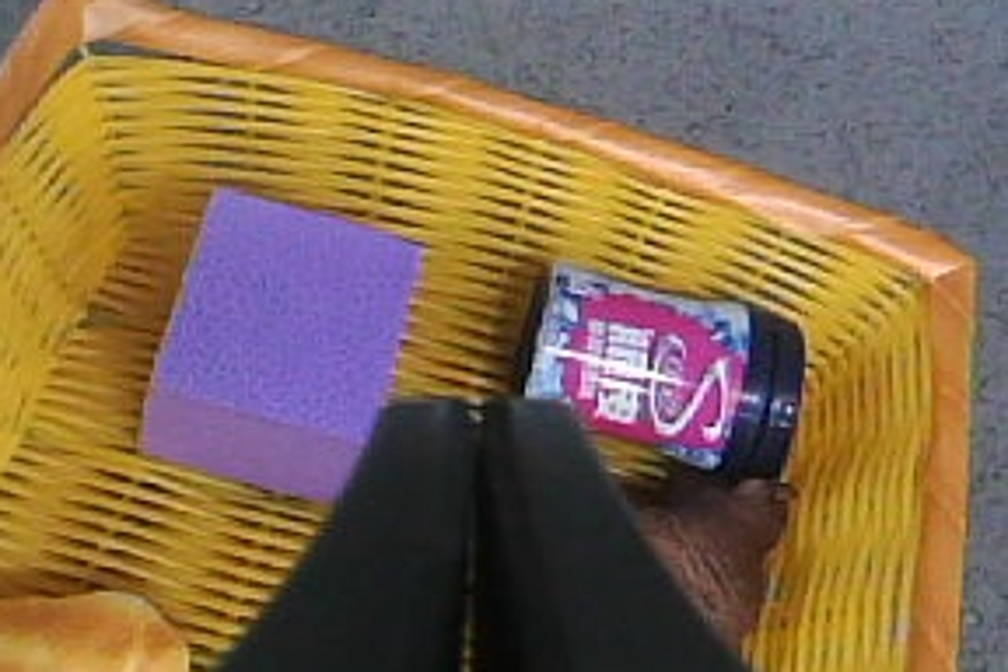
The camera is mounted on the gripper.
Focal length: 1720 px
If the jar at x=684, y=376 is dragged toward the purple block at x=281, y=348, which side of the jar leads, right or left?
left
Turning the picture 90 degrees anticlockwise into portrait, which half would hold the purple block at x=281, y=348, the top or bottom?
bottom
